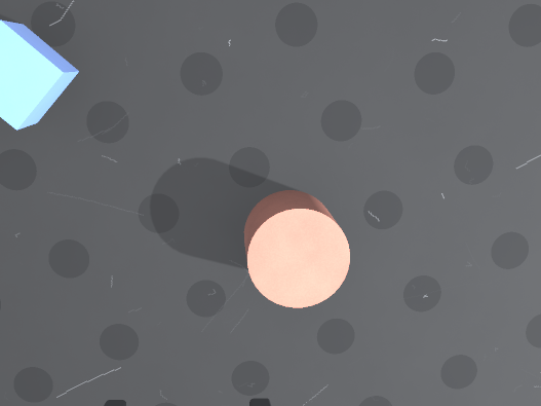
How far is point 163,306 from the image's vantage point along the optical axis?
1.298 ft

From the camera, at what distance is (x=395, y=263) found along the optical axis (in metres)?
0.401

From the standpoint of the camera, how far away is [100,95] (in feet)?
1.203

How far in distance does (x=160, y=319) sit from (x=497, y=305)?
209 millimetres

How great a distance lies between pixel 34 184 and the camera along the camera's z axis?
37.4cm

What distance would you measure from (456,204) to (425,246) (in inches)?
1.23

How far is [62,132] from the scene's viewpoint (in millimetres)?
369

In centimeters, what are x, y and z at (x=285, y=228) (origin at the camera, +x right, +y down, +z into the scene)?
(0.8, 1.3, 34.0)

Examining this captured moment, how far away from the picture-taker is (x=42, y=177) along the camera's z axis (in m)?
0.374

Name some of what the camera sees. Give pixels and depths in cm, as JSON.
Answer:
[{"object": "cube", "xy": [16, 74], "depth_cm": 32.5}, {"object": "cylinder", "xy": [295, 249], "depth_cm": 34.3}]

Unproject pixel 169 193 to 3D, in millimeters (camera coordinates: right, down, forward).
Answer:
(-59, -5, 381)

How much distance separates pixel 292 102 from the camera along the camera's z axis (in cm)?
37.5

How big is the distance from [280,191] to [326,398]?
0.138 meters

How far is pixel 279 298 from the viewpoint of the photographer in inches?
13.69
